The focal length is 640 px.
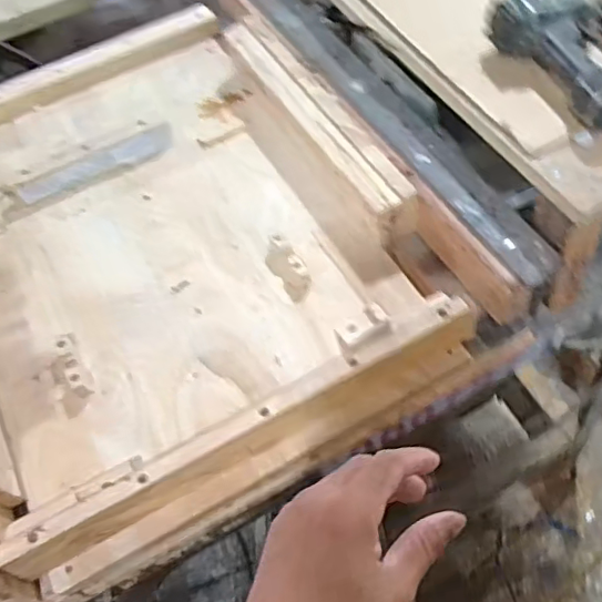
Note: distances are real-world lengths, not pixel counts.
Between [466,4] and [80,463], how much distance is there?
28.93 inches

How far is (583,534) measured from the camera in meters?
1.375

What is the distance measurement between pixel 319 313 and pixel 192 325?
0.155 m

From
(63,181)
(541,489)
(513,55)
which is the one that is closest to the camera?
(513,55)

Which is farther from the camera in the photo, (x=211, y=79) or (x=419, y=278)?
(x=211, y=79)

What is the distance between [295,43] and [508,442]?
104.7cm

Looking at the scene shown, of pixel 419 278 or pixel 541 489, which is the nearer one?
pixel 419 278

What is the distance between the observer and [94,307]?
82.5 cm

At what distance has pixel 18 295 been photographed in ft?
2.829

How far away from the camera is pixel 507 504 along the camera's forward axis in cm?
143.8

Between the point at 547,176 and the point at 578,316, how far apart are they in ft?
0.745

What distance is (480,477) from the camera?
1.371 meters

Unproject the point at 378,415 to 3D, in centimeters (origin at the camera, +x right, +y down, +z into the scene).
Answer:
(8.7, 12.8, 69.5)

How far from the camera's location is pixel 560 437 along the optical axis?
1.283 metres

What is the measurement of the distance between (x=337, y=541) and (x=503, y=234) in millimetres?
473

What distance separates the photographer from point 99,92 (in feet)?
3.505

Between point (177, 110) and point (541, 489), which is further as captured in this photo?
point (541, 489)

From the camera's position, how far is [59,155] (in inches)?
38.73

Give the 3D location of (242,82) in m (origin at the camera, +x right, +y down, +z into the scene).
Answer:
(-0.087, -0.335, 1.030)

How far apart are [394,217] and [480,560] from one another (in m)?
0.953

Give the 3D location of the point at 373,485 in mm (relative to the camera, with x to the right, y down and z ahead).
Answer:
(41, 105, 351)

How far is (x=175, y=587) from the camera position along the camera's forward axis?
54.71 inches

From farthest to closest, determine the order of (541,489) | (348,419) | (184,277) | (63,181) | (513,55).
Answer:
(541,489)
(63,181)
(184,277)
(513,55)
(348,419)
